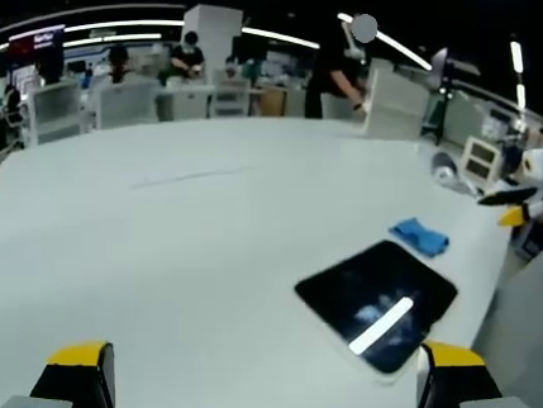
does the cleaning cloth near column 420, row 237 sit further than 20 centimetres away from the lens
Yep
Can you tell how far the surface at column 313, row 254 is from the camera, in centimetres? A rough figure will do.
39 centimetres or so.
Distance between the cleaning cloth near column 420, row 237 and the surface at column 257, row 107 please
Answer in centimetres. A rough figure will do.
It comes to 424 centimetres.
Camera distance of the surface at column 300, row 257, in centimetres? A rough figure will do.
It's 38 centimetres away.
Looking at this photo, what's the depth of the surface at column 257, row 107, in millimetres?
I'd estimate 4308 millimetres.
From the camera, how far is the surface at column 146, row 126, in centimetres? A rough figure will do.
It's roughly 101 centimetres from the lens.
